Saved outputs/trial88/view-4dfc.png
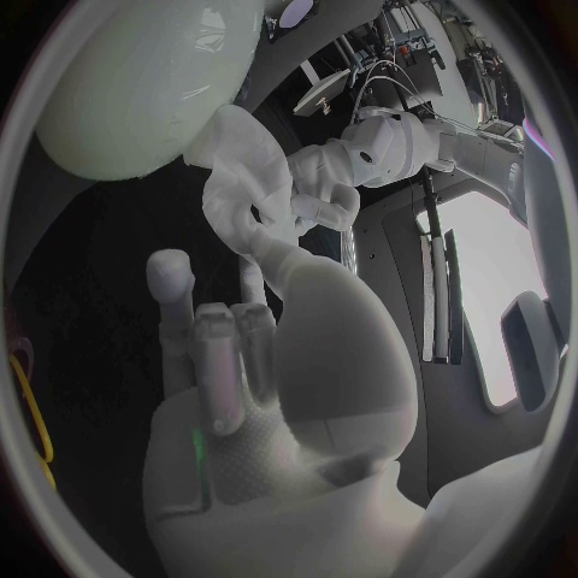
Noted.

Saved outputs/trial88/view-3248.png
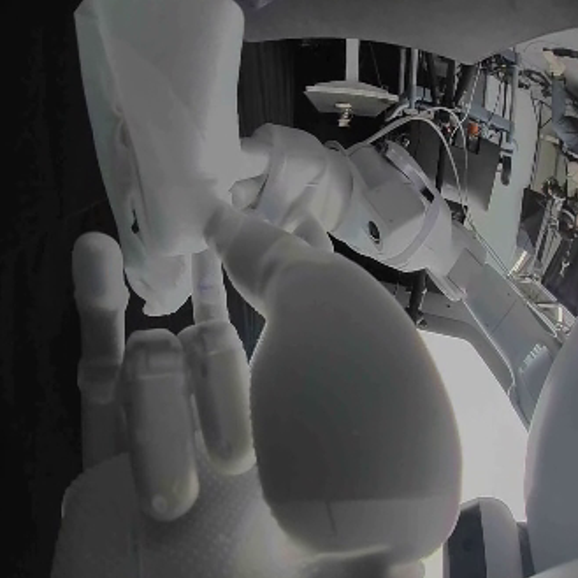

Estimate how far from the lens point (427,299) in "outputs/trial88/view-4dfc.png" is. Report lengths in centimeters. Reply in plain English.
I'd estimate 41.3 cm.
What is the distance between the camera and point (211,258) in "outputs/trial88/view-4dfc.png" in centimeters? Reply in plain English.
Around 58.9 cm.
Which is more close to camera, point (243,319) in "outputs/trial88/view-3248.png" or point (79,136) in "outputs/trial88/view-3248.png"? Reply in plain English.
It looks like point (79,136) in "outputs/trial88/view-3248.png" is nearer.
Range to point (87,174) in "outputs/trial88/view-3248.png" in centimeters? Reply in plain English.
About 38.5 cm.
